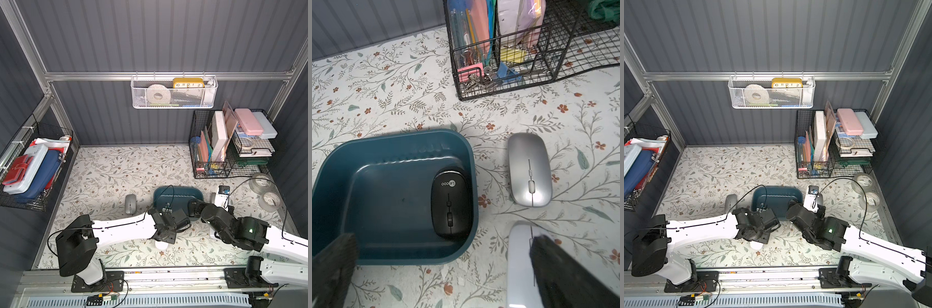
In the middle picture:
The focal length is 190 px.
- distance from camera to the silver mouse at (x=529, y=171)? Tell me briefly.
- Approximately 268 mm.
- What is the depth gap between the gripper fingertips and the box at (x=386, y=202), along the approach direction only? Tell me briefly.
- Around 172 mm forward.
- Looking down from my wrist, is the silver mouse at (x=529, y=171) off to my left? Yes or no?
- no
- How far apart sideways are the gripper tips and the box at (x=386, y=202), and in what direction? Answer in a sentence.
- It comes to 102 mm left.
